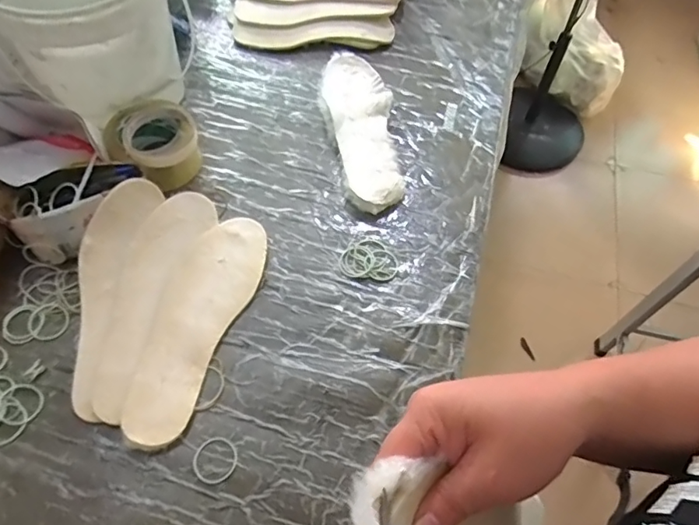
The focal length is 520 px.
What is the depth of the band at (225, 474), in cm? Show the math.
Edges: (215, 436), (215, 485)
Physical span ≈ 4.7 cm
Span in pixels = 485 - 436 = 49 px
Distance from the camera = focal length × physical span / span in pixels = 520 × 4.7 / 49 = 49.9 cm
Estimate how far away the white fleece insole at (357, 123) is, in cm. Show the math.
Edges: (340, 52), (385, 209)
Physical span ≈ 22.6 cm
Span in pixels = √((385 - 340)² + (209 - 52)²) = 163 px
Distance from the camera = focal length × physical span / span in pixels = 520 × 22.6 / 163 = 72.1 cm
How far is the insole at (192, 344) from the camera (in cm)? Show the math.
Edges: (246, 218), (130, 444)
Physical span ≈ 28.1 cm
Span in pixels = √((246 - 130)² + (444 - 218)²) = 254 px
Distance from the camera = focal length × physical span / span in pixels = 520 × 28.1 / 254 = 57.5 cm
